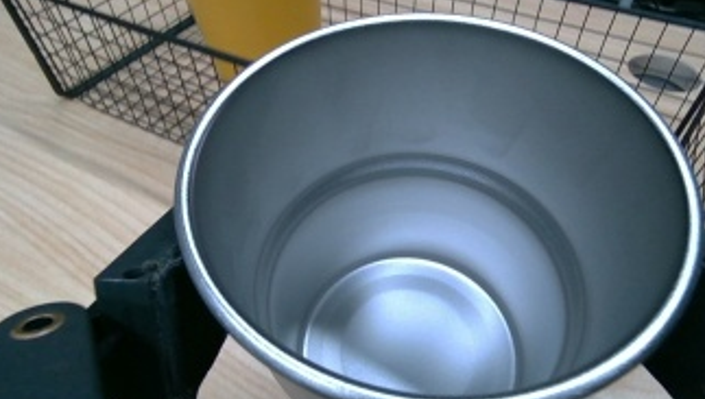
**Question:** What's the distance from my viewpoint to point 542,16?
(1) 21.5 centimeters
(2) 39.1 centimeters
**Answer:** 2

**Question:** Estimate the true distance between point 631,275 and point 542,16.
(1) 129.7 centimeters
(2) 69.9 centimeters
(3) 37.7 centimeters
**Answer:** 3

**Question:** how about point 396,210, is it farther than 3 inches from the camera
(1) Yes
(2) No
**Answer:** 1

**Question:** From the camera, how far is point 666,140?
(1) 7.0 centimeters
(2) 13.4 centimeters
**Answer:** 1

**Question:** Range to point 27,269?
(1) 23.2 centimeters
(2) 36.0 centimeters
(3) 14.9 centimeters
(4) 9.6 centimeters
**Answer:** 1

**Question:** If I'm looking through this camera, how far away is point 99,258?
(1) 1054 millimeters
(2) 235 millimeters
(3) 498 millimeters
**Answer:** 2

